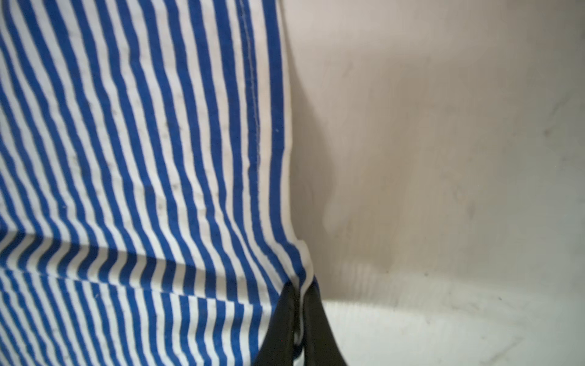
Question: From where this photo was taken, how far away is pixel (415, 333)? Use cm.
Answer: 10 centimeters.

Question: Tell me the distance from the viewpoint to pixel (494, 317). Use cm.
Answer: 9 centimeters.

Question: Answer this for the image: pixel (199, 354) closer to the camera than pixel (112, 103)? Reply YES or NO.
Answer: NO.

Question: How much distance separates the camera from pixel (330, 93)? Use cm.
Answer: 7 centimeters.

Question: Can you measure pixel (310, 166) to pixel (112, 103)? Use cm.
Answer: 8 centimeters.

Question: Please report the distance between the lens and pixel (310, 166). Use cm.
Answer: 8 centimeters.

